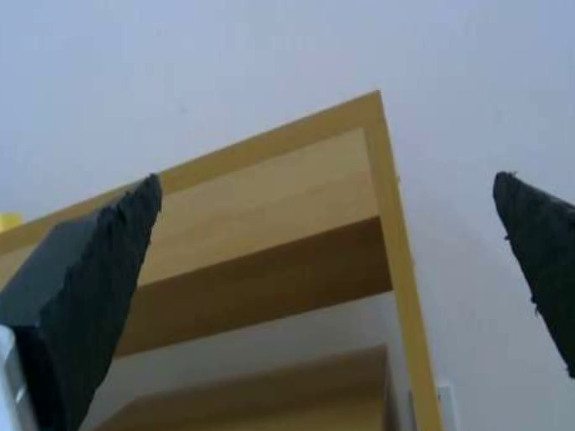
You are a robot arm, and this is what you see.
As for point (128, 72) and point (435, 85), the farther away is point (128, 72).
The range from the camera to point (233, 189) is 44.6 centimeters.
Relative to the camera, point (197, 230) sits at a depth of 45.1 centimeters.
Ranking point (119, 156) and point (453, 126) by depth, the farther comes out as point (119, 156).
The image puts point (249, 17) at a depth of 97.1 centimeters.
Point (197, 230) and point (233, 189) are 5.2 centimeters apart.
